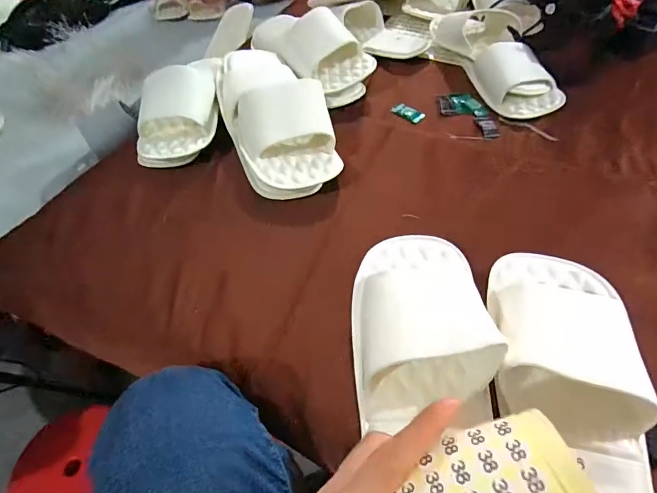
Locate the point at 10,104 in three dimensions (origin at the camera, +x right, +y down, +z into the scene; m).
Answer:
(-0.642, -0.286, 0.796)

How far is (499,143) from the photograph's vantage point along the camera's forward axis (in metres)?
0.499

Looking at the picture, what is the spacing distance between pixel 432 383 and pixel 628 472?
0.140 meters

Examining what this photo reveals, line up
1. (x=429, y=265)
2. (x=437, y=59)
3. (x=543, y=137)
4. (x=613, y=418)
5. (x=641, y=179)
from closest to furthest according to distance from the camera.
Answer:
(x=613, y=418) → (x=429, y=265) → (x=641, y=179) → (x=543, y=137) → (x=437, y=59)

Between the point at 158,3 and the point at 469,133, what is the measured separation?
37.77 inches

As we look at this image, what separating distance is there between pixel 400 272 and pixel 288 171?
0.181 meters

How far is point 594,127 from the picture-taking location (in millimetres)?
506

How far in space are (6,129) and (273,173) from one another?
0.646 metres

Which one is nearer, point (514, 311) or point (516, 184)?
point (514, 311)

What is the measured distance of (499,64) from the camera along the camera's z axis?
0.537 m

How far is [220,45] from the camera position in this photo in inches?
32.00

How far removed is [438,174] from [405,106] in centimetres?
13.7

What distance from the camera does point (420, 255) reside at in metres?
0.381

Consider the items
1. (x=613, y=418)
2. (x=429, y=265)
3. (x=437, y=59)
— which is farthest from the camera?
(x=437, y=59)

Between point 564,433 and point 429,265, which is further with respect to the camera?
point 429,265

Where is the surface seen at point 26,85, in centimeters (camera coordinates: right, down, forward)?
(-62.9, -33.7, 82.4)

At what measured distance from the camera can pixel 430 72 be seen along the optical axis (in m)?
0.606

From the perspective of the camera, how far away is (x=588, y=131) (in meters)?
0.502

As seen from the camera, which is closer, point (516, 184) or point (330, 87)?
point (516, 184)

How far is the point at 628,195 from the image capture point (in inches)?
17.35

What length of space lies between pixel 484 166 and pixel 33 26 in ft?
3.663

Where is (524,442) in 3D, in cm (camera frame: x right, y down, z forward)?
(9.4, 9.4, 19.0)

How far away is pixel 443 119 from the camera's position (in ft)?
1.753
